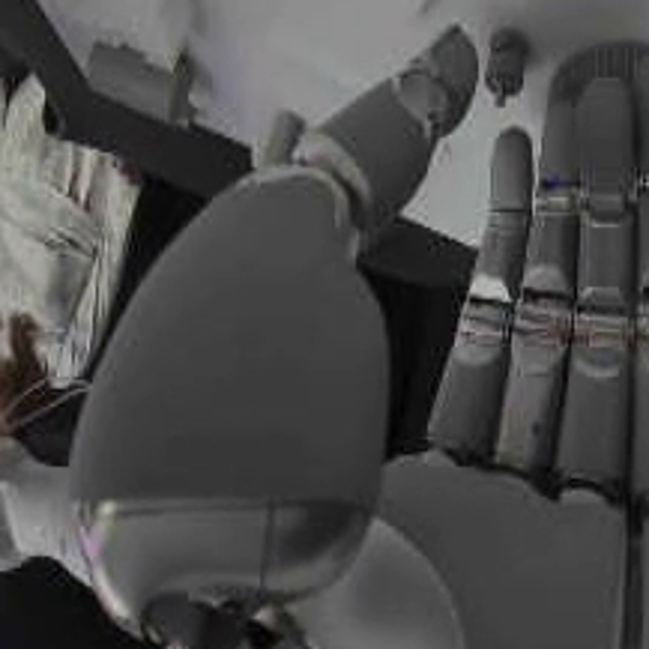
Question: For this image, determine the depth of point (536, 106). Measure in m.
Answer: 0.143 meters, roughly.

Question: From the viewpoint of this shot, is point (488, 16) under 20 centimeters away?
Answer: yes

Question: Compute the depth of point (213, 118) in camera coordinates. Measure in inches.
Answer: 11.3 inches, roughly.

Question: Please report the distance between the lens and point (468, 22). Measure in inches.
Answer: Close to 4.6 inches.

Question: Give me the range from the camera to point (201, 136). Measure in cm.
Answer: Roughly 34.7 centimeters.

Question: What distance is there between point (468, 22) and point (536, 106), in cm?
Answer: Close to 5.0 centimeters.

